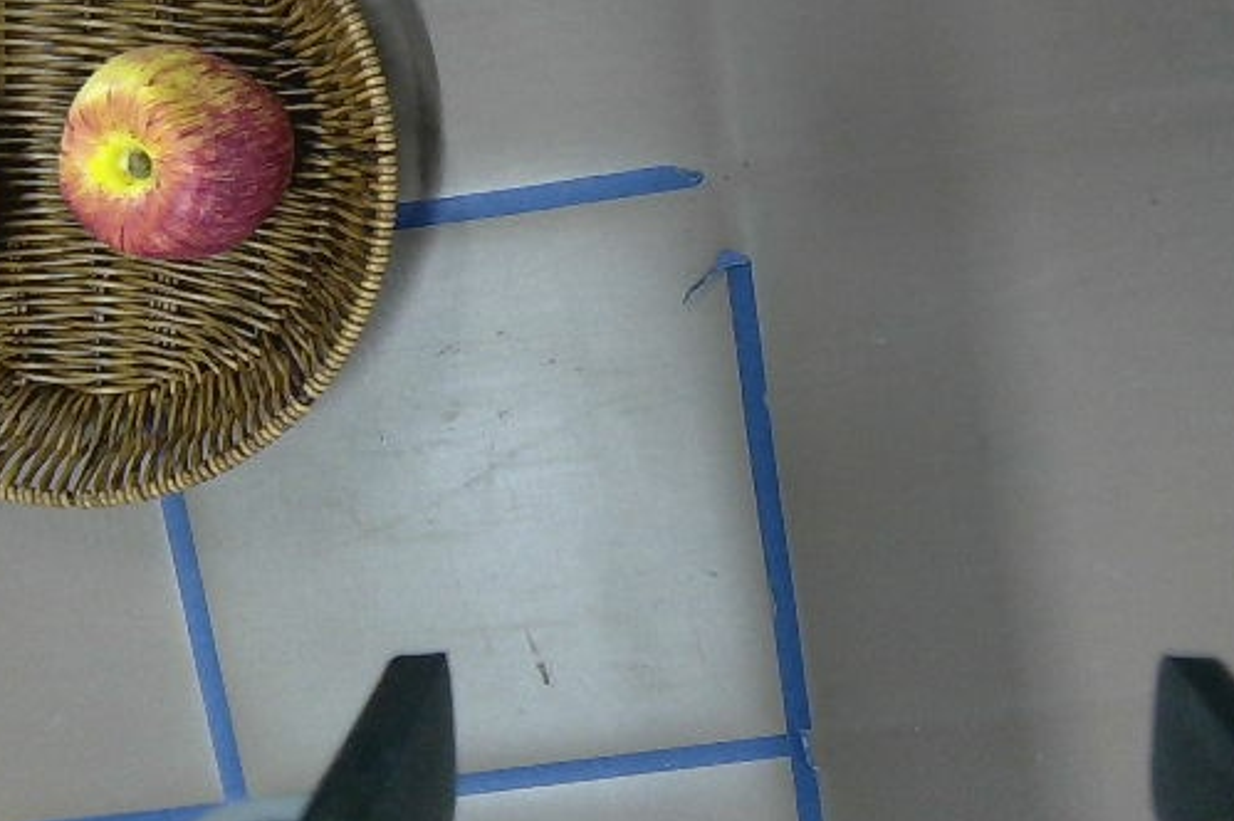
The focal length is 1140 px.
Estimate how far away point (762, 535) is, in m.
0.451
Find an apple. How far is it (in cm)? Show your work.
Position in the image: (174, 137)
Edge pixels: (176, 45), (176, 258)
Size in pixels = 258 - 45 = 213 px
Physical size: about 7.2 cm
Depth = focal length * physical size / size in pixels = 1140 * 7.2 / 213 = 38.5 cm
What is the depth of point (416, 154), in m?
0.431
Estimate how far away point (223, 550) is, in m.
0.452
